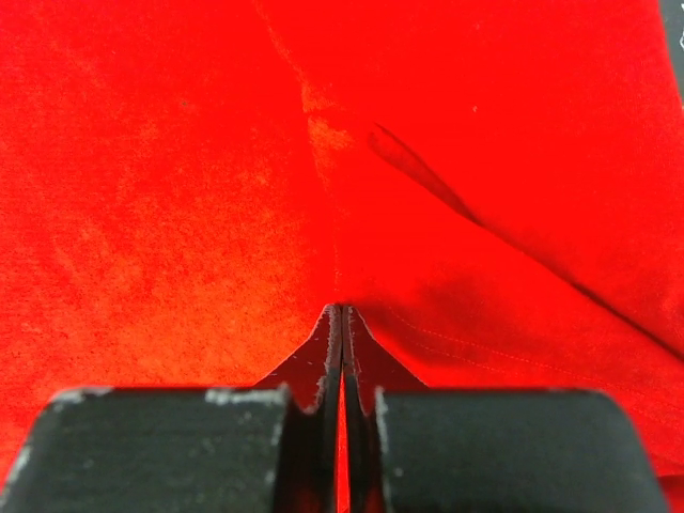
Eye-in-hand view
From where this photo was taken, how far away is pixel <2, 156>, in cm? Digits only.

14.9

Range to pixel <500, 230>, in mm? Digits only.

142

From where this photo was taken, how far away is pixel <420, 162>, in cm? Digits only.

13.7

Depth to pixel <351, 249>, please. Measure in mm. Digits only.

148

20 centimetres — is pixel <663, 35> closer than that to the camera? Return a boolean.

true

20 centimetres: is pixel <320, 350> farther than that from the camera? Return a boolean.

false

